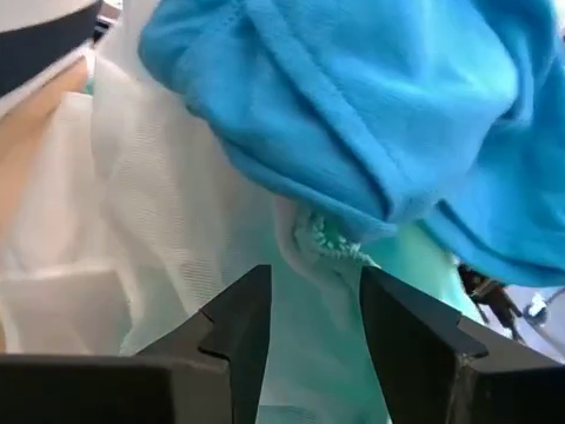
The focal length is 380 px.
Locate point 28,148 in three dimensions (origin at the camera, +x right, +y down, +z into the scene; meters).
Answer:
(-0.221, -0.055, 0.323)

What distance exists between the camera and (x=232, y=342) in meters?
0.063

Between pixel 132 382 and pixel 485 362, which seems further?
pixel 485 362

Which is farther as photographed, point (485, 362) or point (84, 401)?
point (485, 362)

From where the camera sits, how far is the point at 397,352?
0.078 meters

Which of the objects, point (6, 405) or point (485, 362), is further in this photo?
point (485, 362)

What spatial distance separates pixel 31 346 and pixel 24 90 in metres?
0.289

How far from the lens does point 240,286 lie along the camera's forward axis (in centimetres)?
8.8

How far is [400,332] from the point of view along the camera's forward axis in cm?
7.7

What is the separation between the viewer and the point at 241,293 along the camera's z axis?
0.274 ft

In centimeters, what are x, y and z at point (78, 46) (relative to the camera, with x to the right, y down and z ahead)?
(-25.9, -20.9, 47.3)

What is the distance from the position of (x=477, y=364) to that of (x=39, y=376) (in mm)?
55

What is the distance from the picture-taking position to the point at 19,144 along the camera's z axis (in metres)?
0.324

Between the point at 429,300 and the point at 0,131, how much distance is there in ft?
1.257

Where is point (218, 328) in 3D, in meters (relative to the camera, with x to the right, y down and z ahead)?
(-0.012, 0.021, 0.068)

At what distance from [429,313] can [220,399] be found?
0.136 feet

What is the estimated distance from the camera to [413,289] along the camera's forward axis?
8.6 centimetres

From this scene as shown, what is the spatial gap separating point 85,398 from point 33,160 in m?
0.346

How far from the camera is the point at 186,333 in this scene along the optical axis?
0.066 metres

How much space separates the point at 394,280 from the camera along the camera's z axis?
0.092 meters
